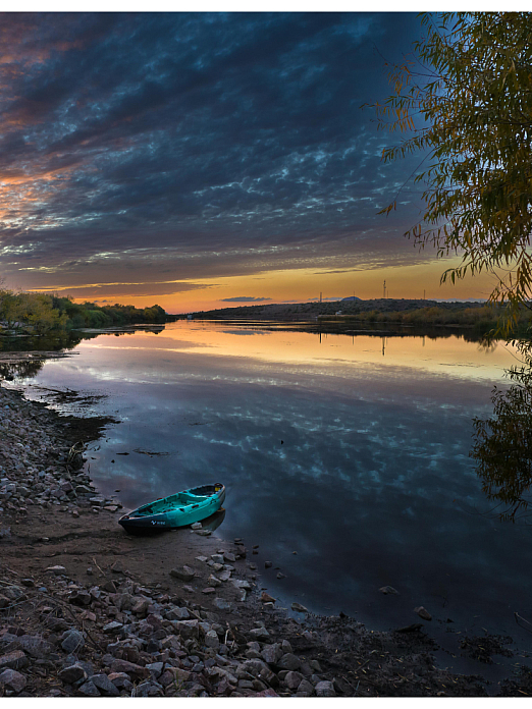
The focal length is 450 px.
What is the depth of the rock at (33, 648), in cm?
394.3
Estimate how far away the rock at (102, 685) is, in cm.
366.4
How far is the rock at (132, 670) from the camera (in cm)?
398.1
